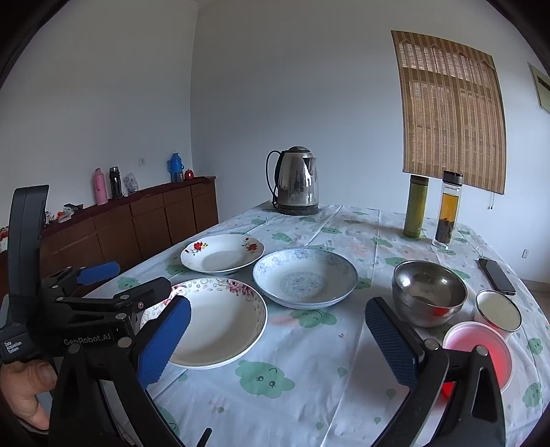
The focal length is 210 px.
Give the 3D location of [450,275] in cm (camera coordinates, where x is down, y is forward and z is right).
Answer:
(6.3, 25.2, 28.0)

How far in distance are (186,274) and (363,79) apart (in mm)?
2038

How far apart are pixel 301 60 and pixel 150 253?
2.466 m

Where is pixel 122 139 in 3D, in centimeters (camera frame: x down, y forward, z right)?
(-105.8, 164.3, -167.9)

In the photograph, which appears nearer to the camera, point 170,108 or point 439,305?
point 439,305

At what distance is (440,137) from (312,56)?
1421mm

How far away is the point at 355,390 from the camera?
6.54 inches

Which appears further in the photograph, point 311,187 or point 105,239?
point 105,239

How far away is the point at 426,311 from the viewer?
205 mm

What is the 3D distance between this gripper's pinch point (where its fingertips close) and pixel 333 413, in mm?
145

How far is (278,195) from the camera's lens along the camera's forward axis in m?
0.795

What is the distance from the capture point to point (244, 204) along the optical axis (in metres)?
2.457

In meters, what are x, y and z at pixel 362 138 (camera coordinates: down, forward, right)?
(-0.876, 1.626, 0.759)

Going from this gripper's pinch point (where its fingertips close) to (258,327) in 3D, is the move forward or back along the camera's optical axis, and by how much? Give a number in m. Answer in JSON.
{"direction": "forward", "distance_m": 0.116}

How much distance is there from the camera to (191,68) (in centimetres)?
210.4

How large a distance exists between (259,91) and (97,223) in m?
2.037

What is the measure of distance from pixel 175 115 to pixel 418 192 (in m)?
2.816

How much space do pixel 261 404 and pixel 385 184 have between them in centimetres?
191.9

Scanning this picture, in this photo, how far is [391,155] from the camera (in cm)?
156.3

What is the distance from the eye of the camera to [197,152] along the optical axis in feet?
8.292

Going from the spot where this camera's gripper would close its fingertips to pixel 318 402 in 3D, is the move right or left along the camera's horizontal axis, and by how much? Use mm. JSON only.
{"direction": "right", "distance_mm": 40}

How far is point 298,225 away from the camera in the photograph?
0.645 meters

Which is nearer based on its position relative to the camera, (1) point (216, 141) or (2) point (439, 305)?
(2) point (439, 305)

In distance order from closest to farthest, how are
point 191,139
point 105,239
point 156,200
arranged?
point 105,239 → point 156,200 → point 191,139

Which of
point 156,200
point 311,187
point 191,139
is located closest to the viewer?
point 311,187

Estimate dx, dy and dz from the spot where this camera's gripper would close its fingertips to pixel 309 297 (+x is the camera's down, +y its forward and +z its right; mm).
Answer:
(59, 188, 50)

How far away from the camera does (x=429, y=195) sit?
59.89 inches
